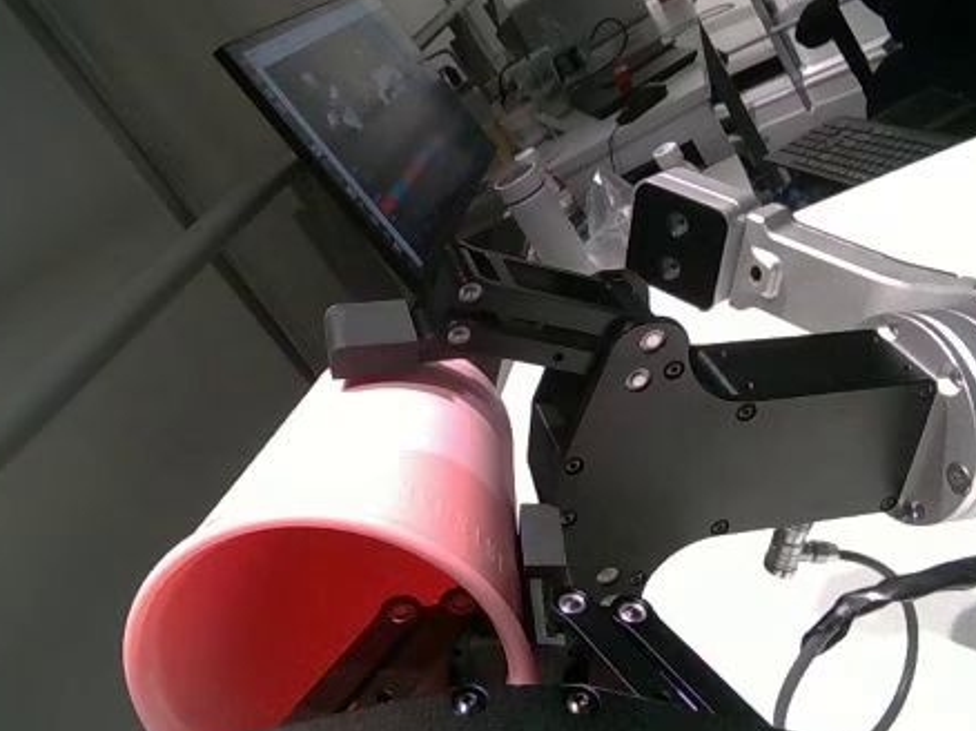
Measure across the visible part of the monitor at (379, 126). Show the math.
Real span ≈ 35.5 cm
Edges: (291, 21), (458, 221)
Span in the image = √((458 - 291)² + (221 - 21)²) = 261 px
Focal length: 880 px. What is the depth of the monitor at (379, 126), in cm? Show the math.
Depth = focal length × real span / span in the image = 880 × 35.5 / 261 = 119.7 cm
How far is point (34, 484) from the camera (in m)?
0.941
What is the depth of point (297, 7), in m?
2.105
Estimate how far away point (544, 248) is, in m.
1.172
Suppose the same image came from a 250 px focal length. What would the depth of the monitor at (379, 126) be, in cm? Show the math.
Depth = focal length × real span / span in the image = 250 × 35.5 / 261 = 34.0 cm
